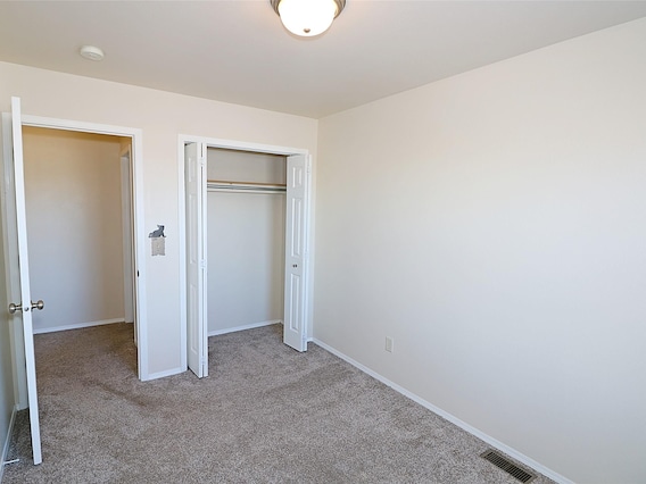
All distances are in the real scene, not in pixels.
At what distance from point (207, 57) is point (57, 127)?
1320 mm

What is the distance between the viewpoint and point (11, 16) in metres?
1.86

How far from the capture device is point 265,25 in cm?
194

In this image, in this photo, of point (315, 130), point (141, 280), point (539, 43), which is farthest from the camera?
point (315, 130)

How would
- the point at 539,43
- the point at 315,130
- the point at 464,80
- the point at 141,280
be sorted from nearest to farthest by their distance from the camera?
the point at 539,43, the point at 464,80, the point at 141,280, the point at 315,130

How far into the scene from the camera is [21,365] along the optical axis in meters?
2.76

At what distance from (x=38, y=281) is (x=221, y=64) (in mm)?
3525

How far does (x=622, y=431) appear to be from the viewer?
6.57 ft

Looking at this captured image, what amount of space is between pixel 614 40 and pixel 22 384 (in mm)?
4414

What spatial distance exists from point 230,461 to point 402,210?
2200 millimetres

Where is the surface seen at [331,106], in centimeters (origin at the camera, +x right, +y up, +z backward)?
(8, 127, -351)

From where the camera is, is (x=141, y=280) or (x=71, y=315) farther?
(x=71, y=315)

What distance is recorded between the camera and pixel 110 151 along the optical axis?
4.49 m

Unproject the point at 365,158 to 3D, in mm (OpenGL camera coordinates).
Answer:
(390, 774, -3472)

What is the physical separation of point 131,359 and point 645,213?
411 centimetres

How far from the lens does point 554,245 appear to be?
2.21 metres

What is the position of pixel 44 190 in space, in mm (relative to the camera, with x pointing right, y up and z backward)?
(-3176, 591, -4145)

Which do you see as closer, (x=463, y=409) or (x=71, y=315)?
(x=463, y=409)

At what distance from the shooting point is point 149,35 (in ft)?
6.76

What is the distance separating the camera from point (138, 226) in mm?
3078

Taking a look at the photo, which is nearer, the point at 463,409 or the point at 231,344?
the point at 463,409

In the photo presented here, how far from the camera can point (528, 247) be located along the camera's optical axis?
92.0 inches

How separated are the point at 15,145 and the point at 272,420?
92.6 inches
